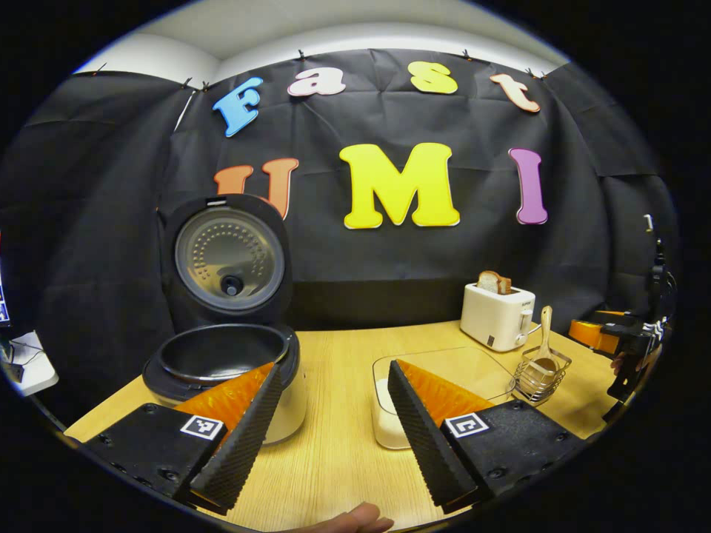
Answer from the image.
Euclidean distance the surface at x=471, y=161 to the surface at x=246, y=143 (inches): 30.2
shallower of the surface at x=471, y=161 and the surface at x=172, y=357: surface at x=172, y=357
the surface at x=162, y=187 distance from viewpoint (inches): 25.3
the surface at x=246, y=143 observed depth (inches): 26.6
estimated depth of the surface at x=192, y=189 (inches): 26.4
camera range to the surface at x=375, y=186 (inches): 25.0
estimated depth of the surface at x=291, y=127 (inches): 26.2
